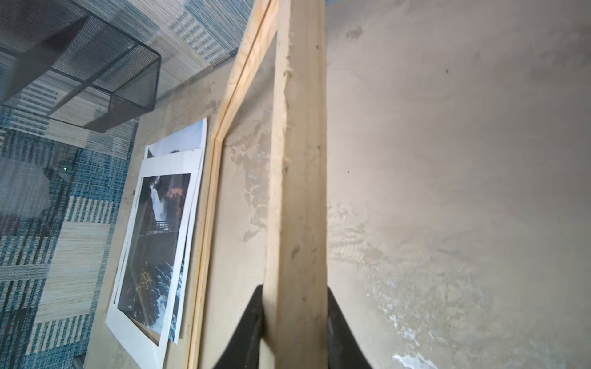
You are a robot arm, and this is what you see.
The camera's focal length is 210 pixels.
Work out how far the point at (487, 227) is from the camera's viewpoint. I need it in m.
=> 0.170
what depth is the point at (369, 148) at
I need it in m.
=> 0.237
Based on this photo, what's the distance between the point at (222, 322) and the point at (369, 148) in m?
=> 0.310
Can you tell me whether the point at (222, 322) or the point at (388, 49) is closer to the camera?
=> point at (388, 49)
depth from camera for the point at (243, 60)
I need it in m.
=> 0.219
